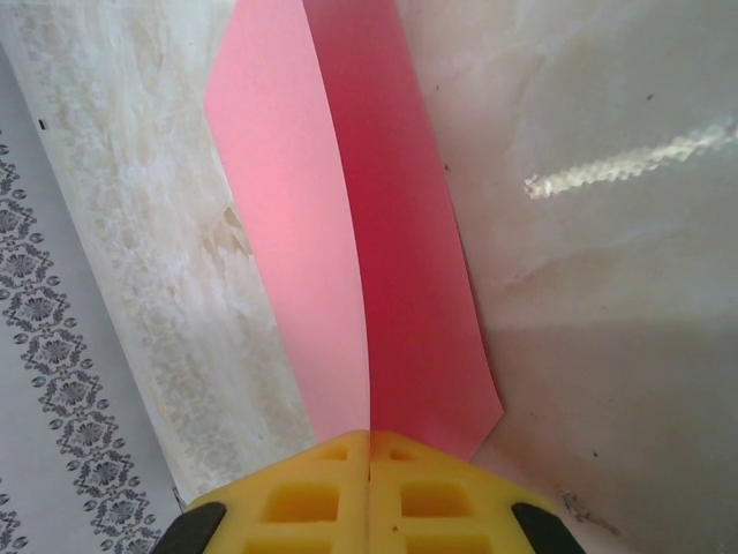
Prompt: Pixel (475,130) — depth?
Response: ~79 mm

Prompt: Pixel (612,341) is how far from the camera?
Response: ~71 mm

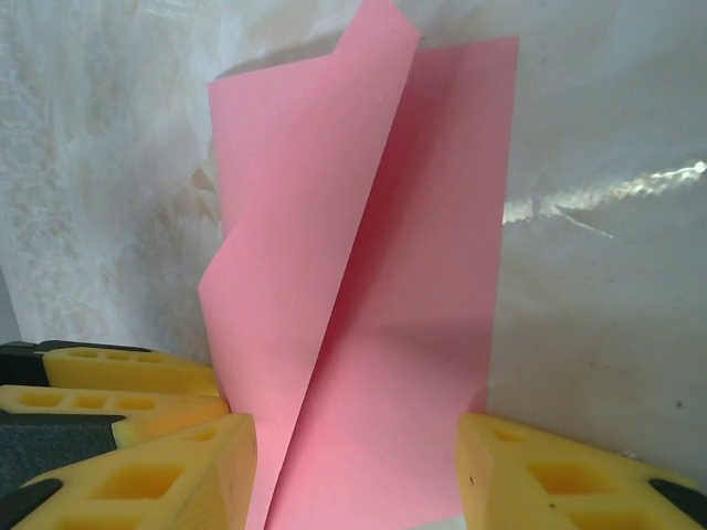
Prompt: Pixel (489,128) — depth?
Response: ~76 mm

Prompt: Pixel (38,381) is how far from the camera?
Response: ~140 mm

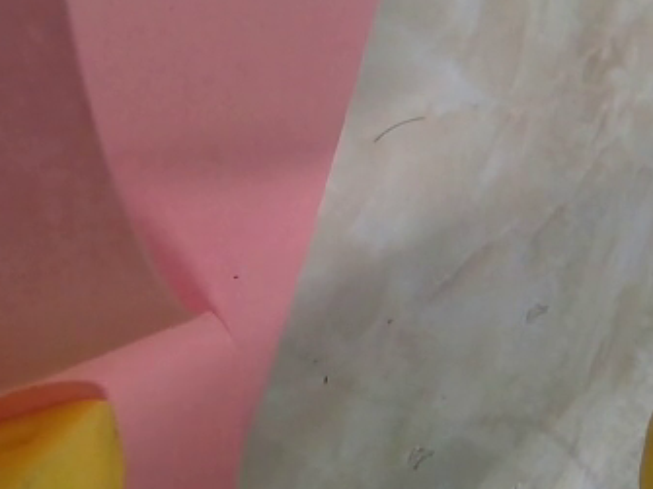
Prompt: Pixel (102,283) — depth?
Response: ~89 mm

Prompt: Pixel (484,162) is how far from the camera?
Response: ~156 mm

